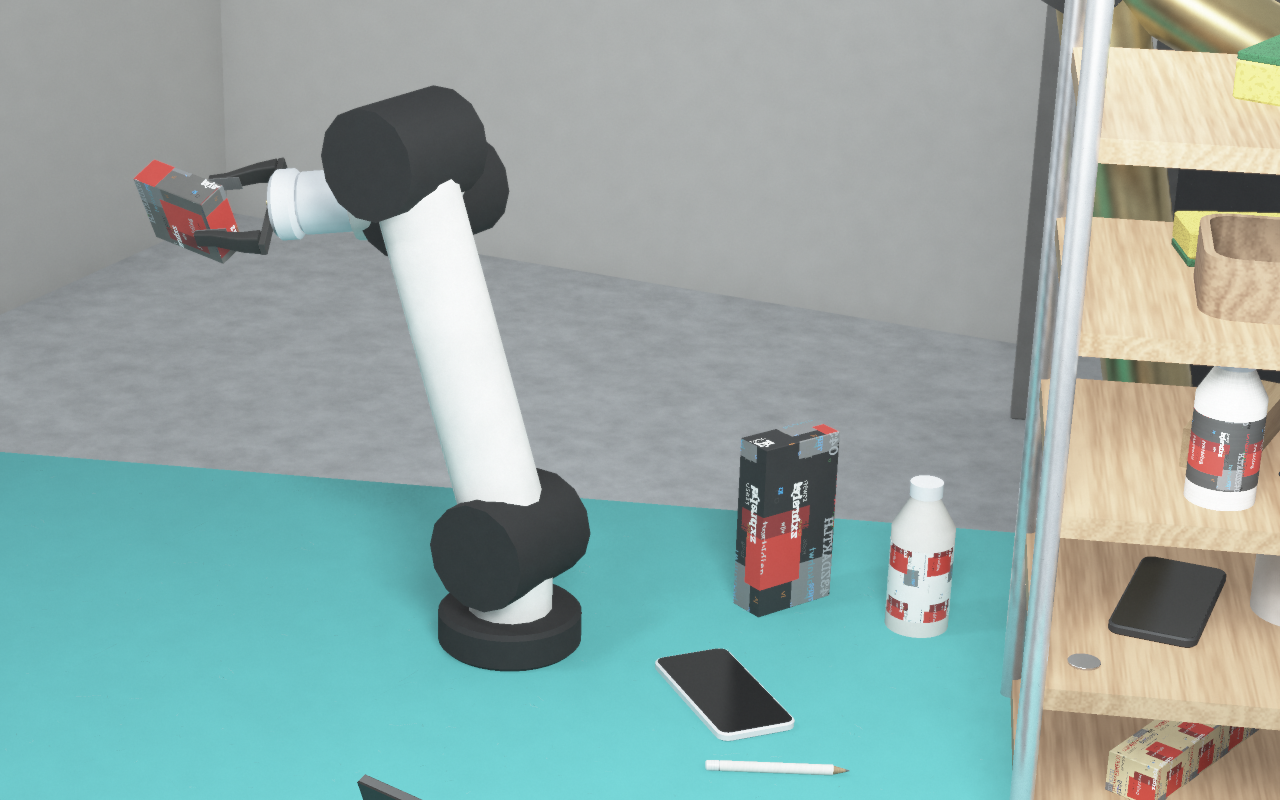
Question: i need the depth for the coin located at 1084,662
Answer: about 181 centimeters

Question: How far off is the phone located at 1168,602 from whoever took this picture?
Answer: about 190 centimeters

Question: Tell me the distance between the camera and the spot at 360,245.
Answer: about 537 centimeters

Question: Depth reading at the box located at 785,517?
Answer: about 220 centimeters

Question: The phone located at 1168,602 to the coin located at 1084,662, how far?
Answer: about 13 centimeters

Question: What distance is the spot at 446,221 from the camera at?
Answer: about 205 centimeters

